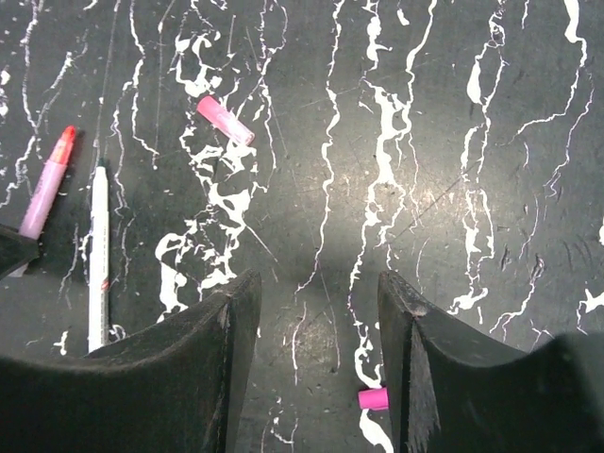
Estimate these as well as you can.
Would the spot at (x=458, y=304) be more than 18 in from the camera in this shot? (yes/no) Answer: No.
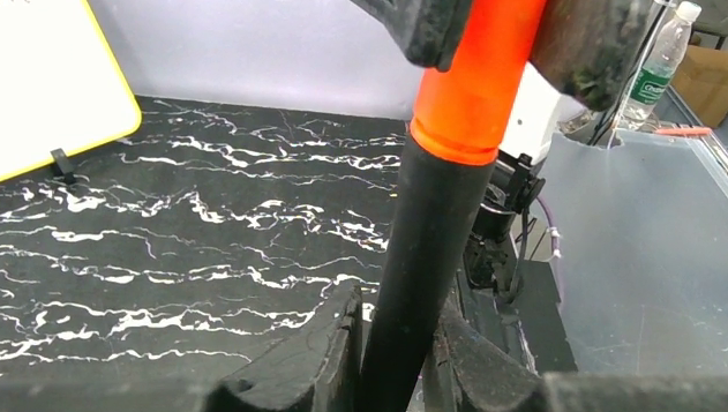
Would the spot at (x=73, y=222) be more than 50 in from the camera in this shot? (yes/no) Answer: No.
